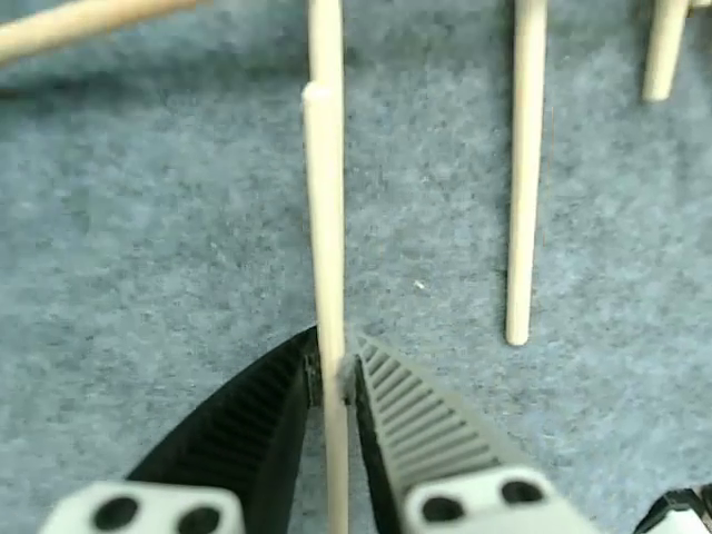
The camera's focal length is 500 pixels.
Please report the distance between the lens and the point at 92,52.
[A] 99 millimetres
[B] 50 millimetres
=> [A] 99 millimetres
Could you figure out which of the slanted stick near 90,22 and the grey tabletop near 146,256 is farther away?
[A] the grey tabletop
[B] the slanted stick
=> [A] the grey tabletop
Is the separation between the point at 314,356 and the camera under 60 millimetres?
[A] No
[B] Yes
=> [A] No
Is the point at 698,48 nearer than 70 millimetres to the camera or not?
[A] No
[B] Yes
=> [A] No
